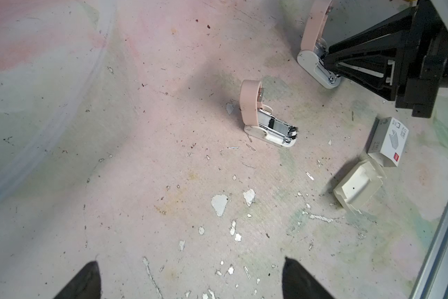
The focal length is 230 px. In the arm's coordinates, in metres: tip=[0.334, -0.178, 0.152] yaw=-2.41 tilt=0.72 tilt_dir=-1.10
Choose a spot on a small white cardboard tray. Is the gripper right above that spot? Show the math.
Small white cardboard tray: at (356, 187)
Where the gripper would land: (155, 223)
Gap right in the picture ≈ 0.241 m
Gap up in the picture ≈ 0.031 m
Picture right, in the arm's axes = (cos(yaw), sin(yaw)) = (cos(-2.41), sin(-2.41)) = (-0.744, -0.668)
Picture up, in the arm's axes = (-sin(yaw), cos(yaw)) = (0.668, -0.744)
Move = gap right × picture right + gap up × picture up = 0.241 × (-0.744, -0.668) + 0.031 × (0.668, -0.744) = (-0.159, -0.184) m
New position = tip + move = (0.334, -0.178) + (-0.159, -0.184) = (0.175, -0.362) m
Distance to move = √((-0.159)² + (-0.184)²) = 0.243 m
Lined up (within 0.02 m)? 0.243 ≥ 0.02, so no
